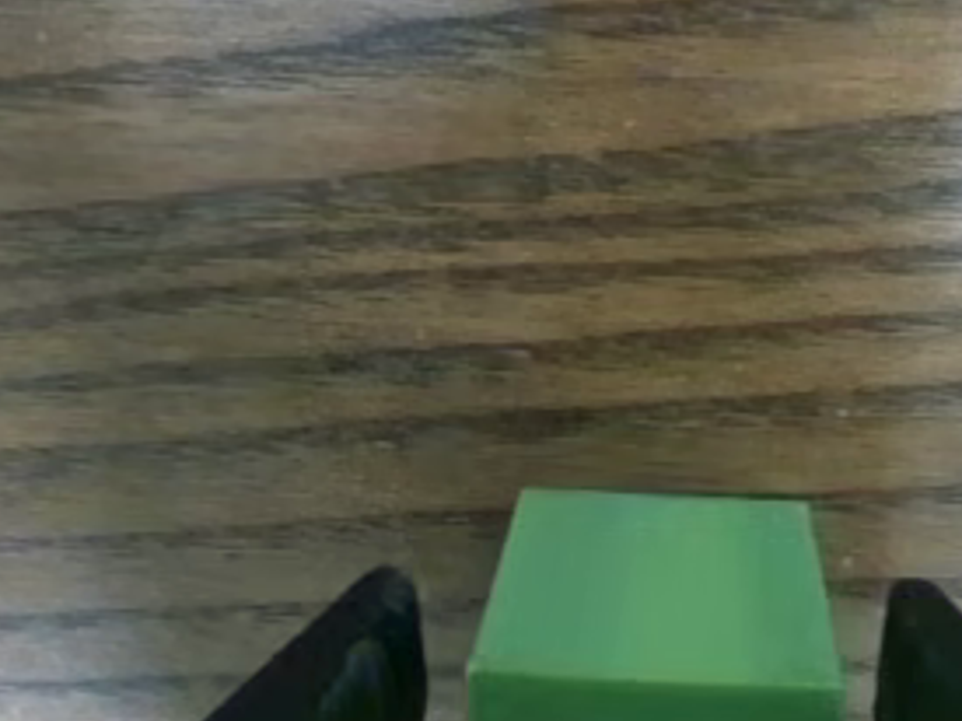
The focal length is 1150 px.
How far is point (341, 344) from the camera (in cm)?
9.8
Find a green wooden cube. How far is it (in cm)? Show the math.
Position in the image: (655, 656)
Opposite edges: (470, 698), (841, 698)
Span in the image = 841 − 470 = 371 px
Real span ≈ 2.5 cm
Depth = focal length × real span / span in the image = 1150 × 2.5 / 371 = 7.7 cm
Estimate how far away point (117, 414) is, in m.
0.101
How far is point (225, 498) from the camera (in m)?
0.103
